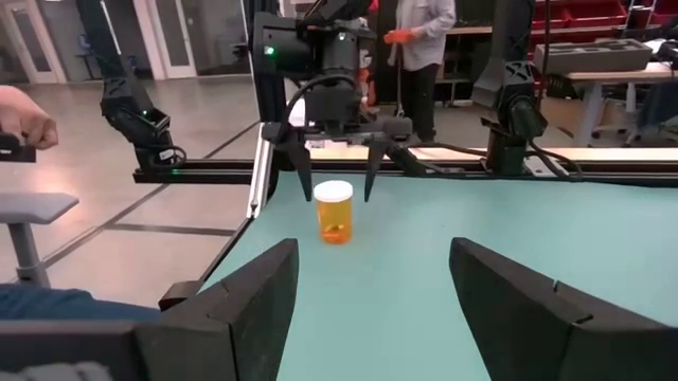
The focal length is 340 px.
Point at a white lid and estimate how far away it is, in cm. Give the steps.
Position in the image: (334, 191)
Edge pixels: (314, 191), (352, 191)
Size in the image = 352 − 314 = 38 px
Actual size ≈ 4.4 cm
Depth = focal length × actual size ÷ size in the image = 340 × 4.4 ÷ 38 = 39.4 cm
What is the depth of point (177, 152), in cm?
63.1
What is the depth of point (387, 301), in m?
0.321
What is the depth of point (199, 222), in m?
2.100
